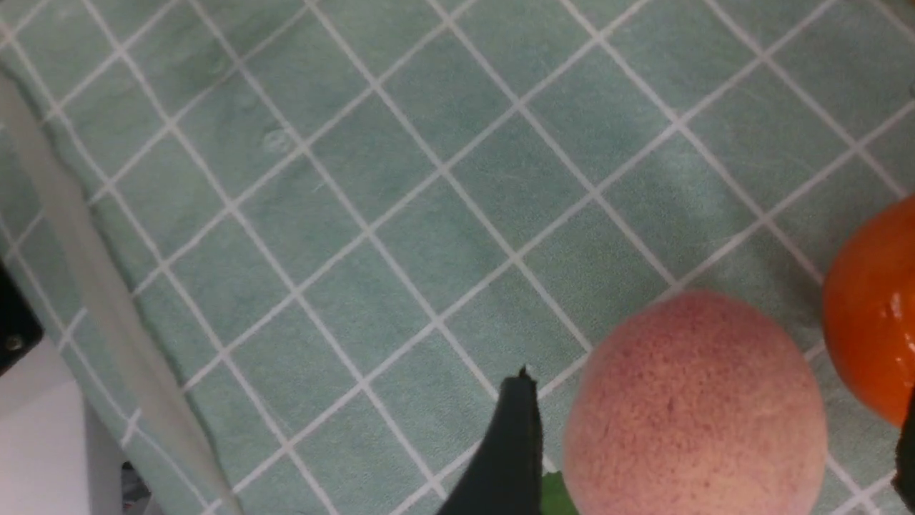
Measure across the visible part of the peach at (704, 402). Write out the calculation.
True size ~ 7.1 cm
Opposite edges: (574, 402), (822, 402)
Apparent size = 822 - 574 = 248 px
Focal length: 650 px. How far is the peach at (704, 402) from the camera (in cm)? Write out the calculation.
Depth = focal length * true size / apparent size = 650 * 7.1 / 248 = 18.6 cm
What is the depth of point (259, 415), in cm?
28.2
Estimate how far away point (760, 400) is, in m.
0.180
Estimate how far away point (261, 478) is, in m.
0.279
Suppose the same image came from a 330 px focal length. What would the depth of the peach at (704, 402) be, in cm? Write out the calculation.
Depth = focal length * true size / apparent size = 330 * 7.1 / 248 = 9.4 cm
